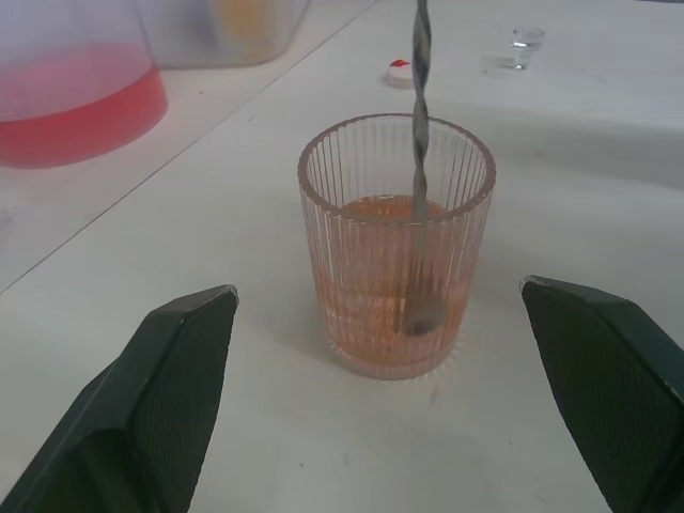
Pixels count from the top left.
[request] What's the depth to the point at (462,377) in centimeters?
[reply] 18.9 centimeters.
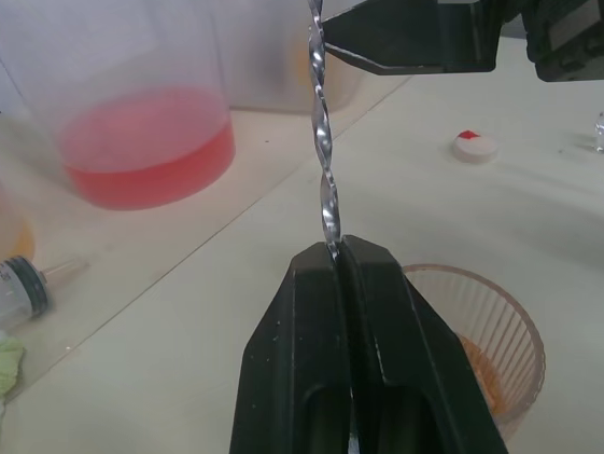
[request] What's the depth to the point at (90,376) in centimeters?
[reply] 26.6 centimeters.
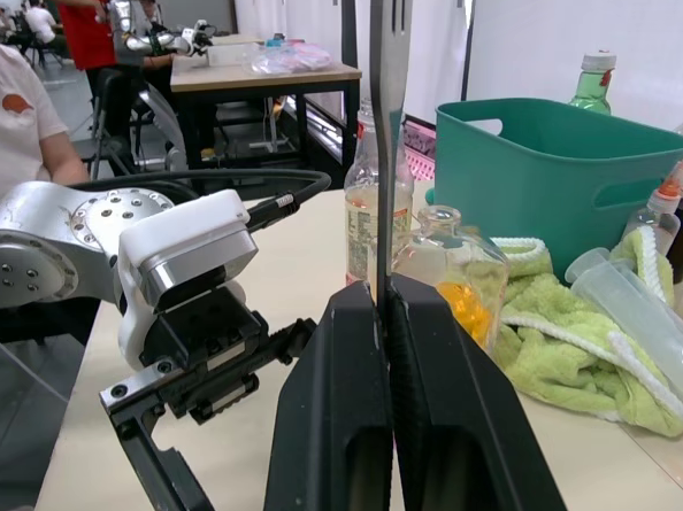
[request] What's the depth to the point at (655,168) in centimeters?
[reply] 40.4 centimeters.
